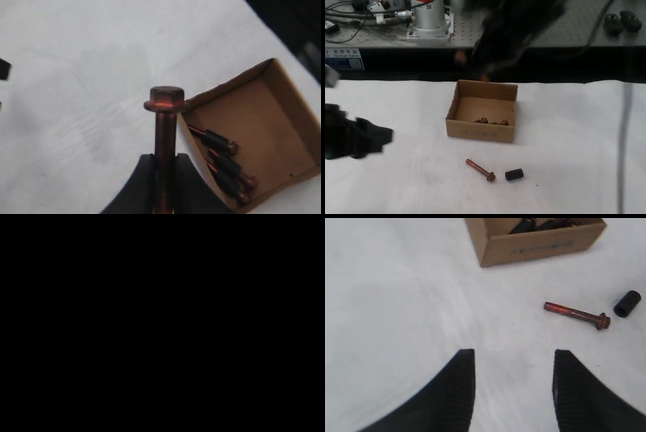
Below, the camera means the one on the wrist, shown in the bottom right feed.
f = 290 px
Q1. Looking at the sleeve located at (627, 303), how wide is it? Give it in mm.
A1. Approximately 18 mm.

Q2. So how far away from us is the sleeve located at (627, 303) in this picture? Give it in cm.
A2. The camera is 33.2 cm from the sleeve located at (627, 303).

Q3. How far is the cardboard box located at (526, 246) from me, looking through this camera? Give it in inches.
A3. Approximately 12.8 in.

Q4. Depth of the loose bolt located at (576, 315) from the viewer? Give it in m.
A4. I'd estimate 0.315 m.

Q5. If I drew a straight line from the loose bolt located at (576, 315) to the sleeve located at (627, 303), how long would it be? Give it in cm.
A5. Just about 6.5 cm.

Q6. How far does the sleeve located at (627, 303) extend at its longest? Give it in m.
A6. Best guess, 0.037 m.

